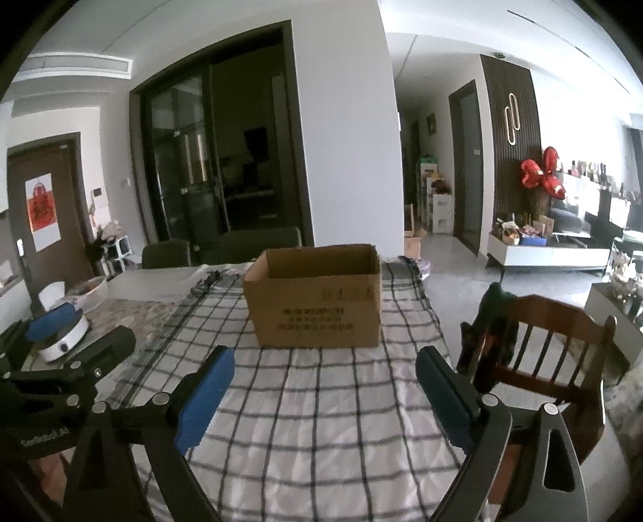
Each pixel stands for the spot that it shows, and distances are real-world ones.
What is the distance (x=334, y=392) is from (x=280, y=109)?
69.10 inches

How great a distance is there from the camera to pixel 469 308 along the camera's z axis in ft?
5.453

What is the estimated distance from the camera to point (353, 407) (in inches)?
12.58

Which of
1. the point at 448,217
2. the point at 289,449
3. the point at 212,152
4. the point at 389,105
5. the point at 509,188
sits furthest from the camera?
the point at 448,217

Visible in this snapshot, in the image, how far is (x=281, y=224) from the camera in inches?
71.41

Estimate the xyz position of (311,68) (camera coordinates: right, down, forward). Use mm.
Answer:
(-84, -1283, 1122)

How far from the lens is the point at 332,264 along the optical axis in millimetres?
517

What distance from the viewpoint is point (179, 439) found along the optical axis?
0.057 meters

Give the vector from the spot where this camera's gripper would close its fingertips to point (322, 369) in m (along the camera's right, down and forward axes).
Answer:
(-0.006, 0.120, 0.268)

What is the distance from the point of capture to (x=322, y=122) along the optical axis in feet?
4.212

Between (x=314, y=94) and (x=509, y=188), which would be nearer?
(x=314, y=94)

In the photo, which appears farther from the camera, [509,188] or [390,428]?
[509,188]

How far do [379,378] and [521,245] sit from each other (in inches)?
86.41

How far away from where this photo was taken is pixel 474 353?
41.7 centimetres

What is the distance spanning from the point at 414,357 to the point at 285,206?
5.094 ft

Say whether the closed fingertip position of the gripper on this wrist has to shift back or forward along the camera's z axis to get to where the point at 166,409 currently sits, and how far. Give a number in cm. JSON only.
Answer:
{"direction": "back", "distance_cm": 6.4}

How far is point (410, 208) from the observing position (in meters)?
1.923

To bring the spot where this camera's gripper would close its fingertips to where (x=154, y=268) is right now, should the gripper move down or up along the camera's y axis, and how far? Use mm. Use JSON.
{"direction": "up", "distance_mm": 74}

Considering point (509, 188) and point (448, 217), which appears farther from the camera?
point (448, 217)

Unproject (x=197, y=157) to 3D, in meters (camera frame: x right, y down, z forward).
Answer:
(-0.984, -0.920, 1.566)

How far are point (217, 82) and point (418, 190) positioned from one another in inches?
132.99

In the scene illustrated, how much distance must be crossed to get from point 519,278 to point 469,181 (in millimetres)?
1478

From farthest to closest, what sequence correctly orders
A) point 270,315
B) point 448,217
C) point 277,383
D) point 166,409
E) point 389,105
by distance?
point 448,217 → point 389,105 → point 270,315 → point 277,383 → point 166,409

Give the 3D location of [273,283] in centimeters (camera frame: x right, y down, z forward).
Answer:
(-8.2, 1.1, 38.9)

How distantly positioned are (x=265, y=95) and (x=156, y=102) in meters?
1.017

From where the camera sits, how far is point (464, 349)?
46.8 cm

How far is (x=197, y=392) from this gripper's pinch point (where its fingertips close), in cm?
7.2
